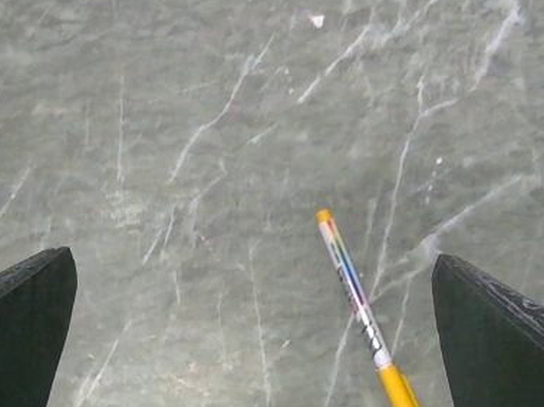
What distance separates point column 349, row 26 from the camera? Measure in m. 0.448 meters
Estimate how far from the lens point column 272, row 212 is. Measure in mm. 399 millimeters
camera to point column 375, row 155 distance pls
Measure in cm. 41.3 centimeters
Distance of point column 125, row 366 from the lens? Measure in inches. 14.4 inches
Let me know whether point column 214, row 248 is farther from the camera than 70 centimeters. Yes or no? no
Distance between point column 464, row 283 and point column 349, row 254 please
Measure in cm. 26.5 centimeters
